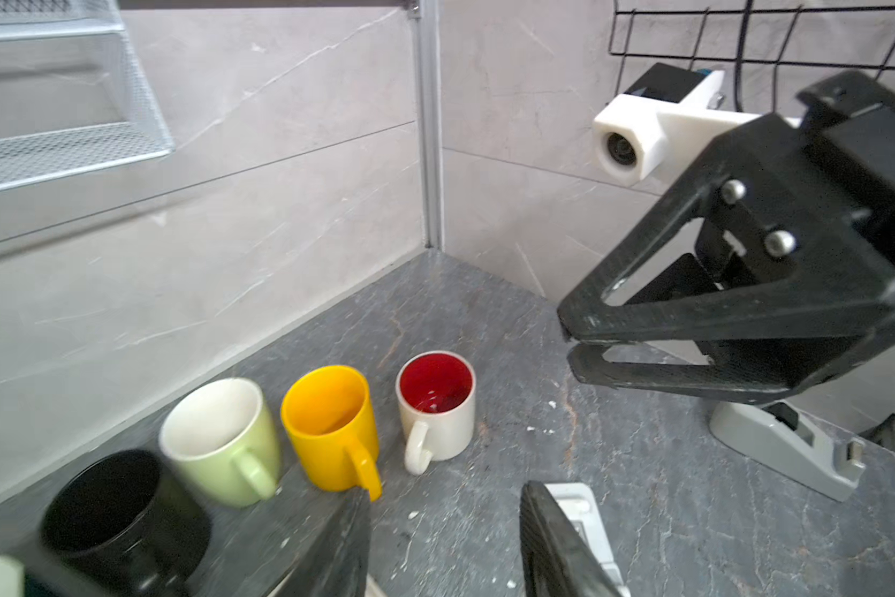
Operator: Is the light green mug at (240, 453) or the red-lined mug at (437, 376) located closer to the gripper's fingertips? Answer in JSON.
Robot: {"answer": "light green mug"}
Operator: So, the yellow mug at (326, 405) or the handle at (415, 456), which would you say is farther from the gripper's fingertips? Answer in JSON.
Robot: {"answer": "yellow mug"}
